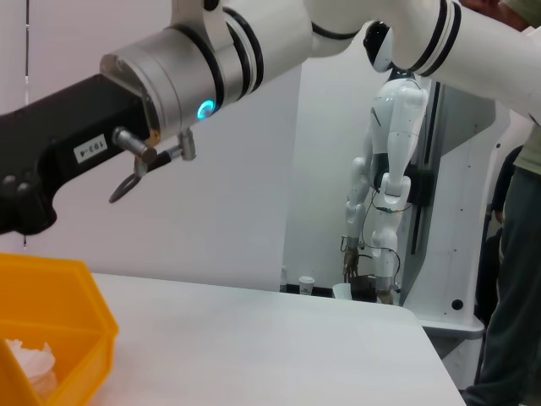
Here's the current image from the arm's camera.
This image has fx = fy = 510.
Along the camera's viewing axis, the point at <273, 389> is 0.51 m out.
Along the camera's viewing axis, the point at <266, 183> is 0.78 m out.
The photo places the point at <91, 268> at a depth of 0.81 m.
